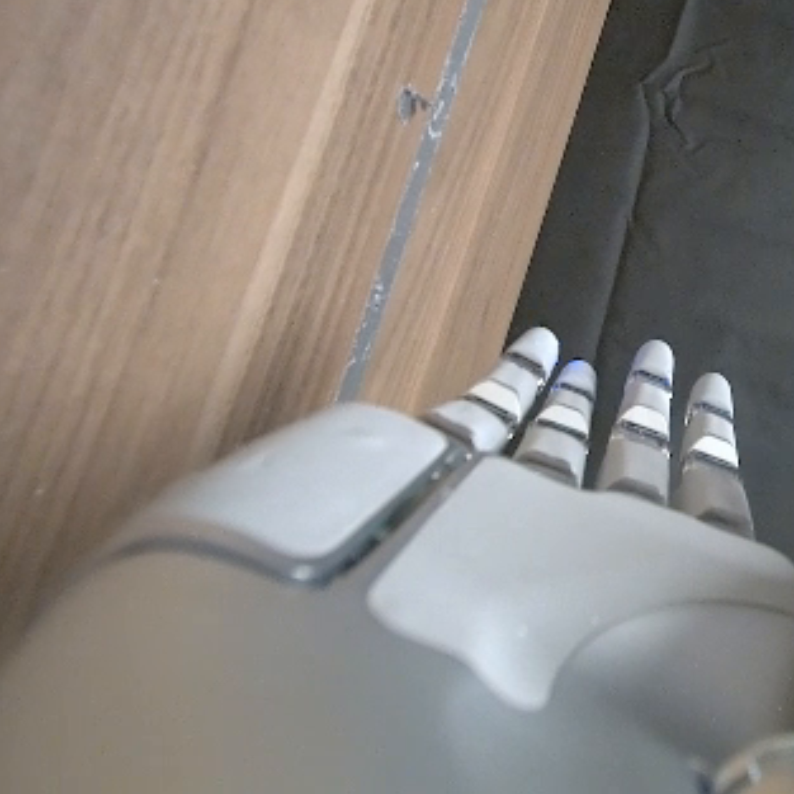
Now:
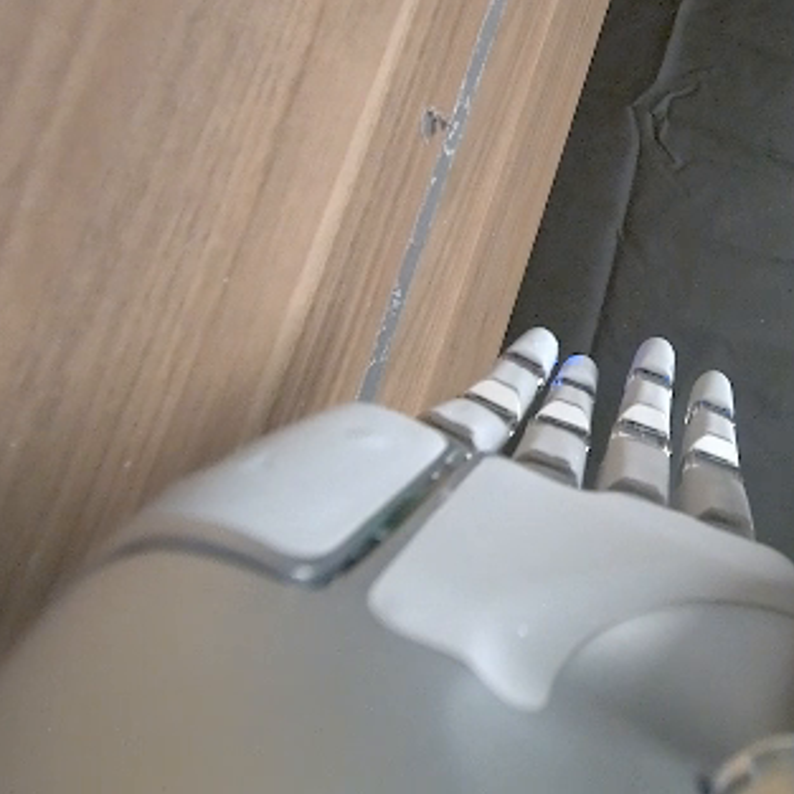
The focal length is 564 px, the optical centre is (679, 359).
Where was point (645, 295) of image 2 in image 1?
[656, 285]
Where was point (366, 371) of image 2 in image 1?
[345, 372]
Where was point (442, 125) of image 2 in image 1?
[423, 105]
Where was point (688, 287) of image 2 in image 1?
[700, 275]
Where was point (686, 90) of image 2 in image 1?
[699, 65]
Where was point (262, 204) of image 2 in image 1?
[197, 195]
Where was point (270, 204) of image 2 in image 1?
[207, 195]
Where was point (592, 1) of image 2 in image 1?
out of view
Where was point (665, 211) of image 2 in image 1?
[677, 195]
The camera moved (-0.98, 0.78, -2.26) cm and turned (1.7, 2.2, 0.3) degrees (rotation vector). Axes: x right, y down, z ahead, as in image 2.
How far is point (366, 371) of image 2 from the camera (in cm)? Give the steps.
Match in image 1: (345, 372)
Lens distortion: small
With the camera's turn undone = (345, 372) rotated by (-1.7, -2.2, -0.3) degrees = (315, 391)
Shift in x = 315 − 366 = -51 px
Pixels from centre = 315 − 679 = -364 px
Depth = (focal length × move right − pixels from centre × move ahead) ÷ shift = (564 × (-0.98) − (-364) × (-2.26)) ÷ (-51) = (-552.72 − 822.64) ÷ (-51) = -1375.36 ÷ (-51) = 27.0 cm
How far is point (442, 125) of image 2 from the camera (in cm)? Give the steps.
Match in image 1: (423, 105)
Lens distortion: small, but non-square pixels can throw off triangulation
Estimated depth ≈ 27.9 cm
